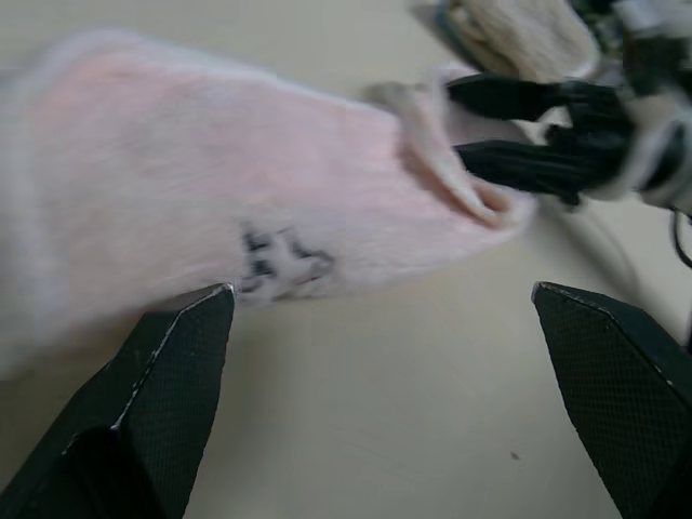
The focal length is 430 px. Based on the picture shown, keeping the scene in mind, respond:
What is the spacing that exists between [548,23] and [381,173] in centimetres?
42.0

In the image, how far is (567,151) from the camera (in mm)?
241

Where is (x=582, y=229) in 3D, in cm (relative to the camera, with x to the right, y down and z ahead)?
(19.5, -2.6, 35.0)

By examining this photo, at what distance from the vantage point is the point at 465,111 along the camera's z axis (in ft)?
0.895

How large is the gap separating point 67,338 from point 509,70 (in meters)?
0.479

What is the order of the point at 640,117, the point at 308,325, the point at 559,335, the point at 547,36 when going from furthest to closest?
1. the point at 547,36
2. the point at 640,117
3. the point at 308,325
4. the point at 559,335

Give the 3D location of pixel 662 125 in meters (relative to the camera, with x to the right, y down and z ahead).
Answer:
(0.175, -0.074, 0.232)

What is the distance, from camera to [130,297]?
8.9cm

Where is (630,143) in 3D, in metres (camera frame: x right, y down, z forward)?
(0.161, -0.067, 0.239)

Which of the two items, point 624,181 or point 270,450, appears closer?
point 270,450

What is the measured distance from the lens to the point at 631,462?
2.64 inches

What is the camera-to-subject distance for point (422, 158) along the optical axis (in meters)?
0.218

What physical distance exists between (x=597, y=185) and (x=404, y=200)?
0.430ft

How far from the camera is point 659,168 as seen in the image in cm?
25.1

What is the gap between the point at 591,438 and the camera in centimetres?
7.7

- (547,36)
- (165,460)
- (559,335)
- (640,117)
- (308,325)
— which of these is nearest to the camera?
(165,460)

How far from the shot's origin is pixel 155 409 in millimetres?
63

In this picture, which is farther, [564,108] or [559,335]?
[564,108]

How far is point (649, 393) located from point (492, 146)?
194mm

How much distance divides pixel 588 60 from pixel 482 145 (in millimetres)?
353

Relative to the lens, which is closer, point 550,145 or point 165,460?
point 165,460

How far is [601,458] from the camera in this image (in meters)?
0.075

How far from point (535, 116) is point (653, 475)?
26.4 centimetres
